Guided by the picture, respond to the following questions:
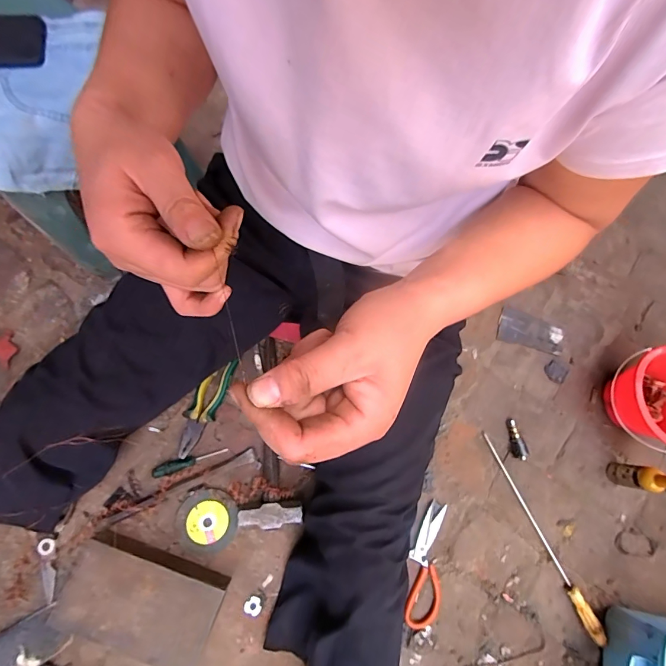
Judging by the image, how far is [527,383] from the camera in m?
0.810

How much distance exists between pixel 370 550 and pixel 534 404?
49.2cm

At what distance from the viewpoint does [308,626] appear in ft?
2.058

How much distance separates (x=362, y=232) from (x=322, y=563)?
43.5 centimetres

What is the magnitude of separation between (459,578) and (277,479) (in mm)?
368

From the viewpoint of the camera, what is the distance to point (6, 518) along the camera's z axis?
0.598 metres

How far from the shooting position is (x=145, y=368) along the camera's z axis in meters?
0.524

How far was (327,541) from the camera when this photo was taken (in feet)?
1.776

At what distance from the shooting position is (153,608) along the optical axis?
2.036 feet

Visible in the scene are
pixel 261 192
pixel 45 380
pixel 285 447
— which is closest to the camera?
pixel 285 447

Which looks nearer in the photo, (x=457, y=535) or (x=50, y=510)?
(x=50, y=510)

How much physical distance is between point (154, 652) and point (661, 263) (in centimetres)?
126.1

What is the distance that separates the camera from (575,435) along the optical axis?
78.7cm

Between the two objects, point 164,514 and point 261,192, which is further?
point 164,514

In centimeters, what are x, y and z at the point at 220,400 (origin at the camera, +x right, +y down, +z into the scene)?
(-20.2, 12.1, 74.3)

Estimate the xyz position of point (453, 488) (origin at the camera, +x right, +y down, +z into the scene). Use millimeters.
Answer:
(230, 293, 755)

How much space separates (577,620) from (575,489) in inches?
8.49

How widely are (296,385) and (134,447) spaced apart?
63.7 cm

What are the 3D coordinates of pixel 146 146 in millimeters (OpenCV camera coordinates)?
(-99, -101, 215)

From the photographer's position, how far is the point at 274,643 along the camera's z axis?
64.9 centimetres

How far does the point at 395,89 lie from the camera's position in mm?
213

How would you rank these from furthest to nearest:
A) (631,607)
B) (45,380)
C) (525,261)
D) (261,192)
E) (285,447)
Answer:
(631,607) > (45,380) > (261,192) > (525,261) > (285,447)

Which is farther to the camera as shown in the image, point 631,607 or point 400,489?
point 631,607
